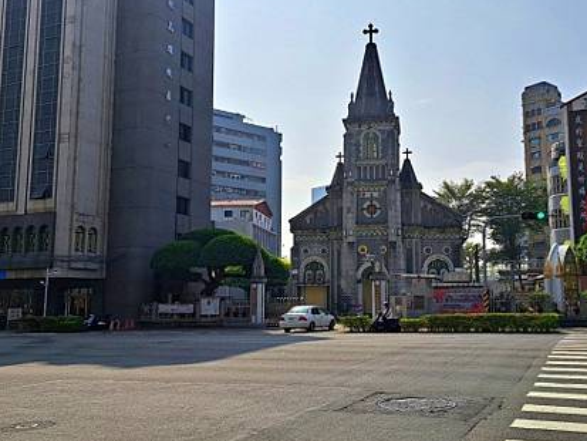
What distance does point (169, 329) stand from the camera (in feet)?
135

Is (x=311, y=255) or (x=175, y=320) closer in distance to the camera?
(x=175, y=320)

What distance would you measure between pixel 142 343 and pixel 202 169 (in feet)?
97.7

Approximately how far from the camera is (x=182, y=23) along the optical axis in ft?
171

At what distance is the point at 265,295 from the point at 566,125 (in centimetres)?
2591

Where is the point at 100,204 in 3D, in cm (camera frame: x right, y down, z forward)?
(-1383, -118, 4722)

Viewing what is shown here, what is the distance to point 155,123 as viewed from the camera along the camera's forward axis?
1884 inches

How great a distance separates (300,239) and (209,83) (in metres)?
15.9

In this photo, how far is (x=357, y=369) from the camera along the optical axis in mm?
13999

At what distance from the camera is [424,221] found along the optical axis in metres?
57.3

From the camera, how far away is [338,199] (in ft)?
195

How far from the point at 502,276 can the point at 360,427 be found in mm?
60494

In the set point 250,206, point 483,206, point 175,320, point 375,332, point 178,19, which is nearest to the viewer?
point 375,332

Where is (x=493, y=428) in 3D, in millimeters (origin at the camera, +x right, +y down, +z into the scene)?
(2428, 2526, 7586)

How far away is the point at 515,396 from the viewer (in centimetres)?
980

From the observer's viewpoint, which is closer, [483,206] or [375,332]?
[375,332]

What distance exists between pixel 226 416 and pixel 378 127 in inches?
1987

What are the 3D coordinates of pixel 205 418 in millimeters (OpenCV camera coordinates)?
(-1184, 2690, 8817)

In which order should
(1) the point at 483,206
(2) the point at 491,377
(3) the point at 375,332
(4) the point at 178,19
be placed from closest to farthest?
(2) the point at 491,377, (3) the point at 375,332, (4) the point at 178,19, (1) the point at 483,206

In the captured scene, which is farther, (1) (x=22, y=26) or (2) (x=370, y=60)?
(2) (x=370, y=60)

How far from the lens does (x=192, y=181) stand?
171 feet

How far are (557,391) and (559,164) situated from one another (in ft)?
143

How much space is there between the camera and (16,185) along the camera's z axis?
150 ft
